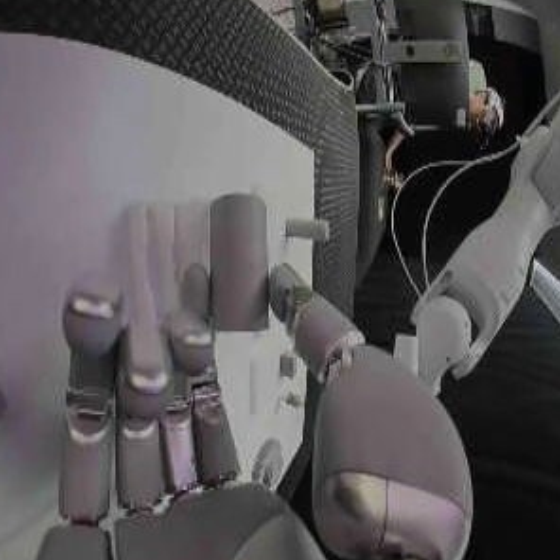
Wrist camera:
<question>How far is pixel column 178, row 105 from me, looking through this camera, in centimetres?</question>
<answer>13.4 centimetres</answer>
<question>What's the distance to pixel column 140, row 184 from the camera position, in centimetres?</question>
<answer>11.7 centimetres</answer>
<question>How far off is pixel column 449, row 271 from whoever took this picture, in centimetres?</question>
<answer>36.4 centimetres</answer>
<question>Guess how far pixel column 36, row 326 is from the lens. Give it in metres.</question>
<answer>0.072 metres</answer>
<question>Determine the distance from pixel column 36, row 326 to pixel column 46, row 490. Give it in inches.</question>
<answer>2.6 inches</answer>
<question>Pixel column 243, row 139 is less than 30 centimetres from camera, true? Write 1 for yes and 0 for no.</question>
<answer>1</answer>
